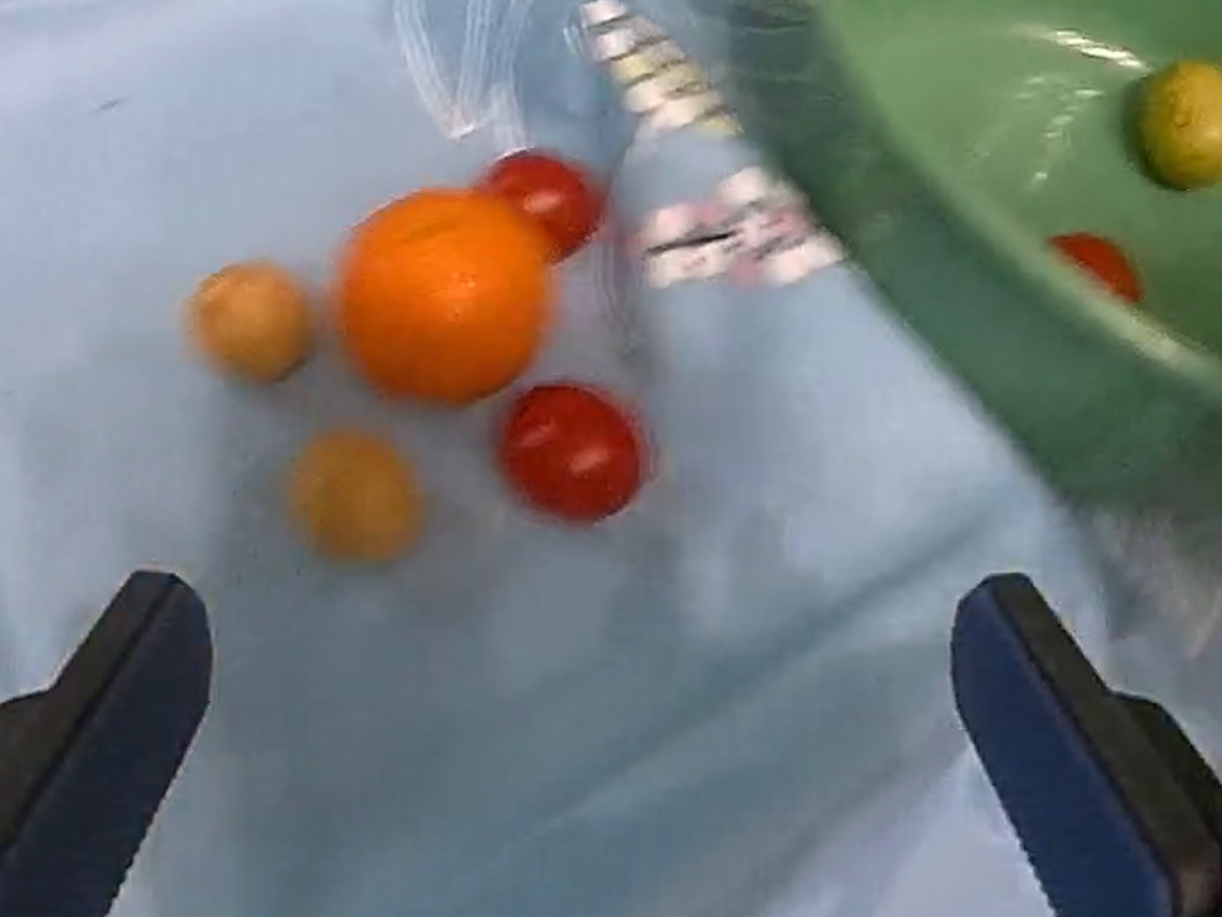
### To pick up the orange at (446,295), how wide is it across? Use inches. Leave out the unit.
1.8

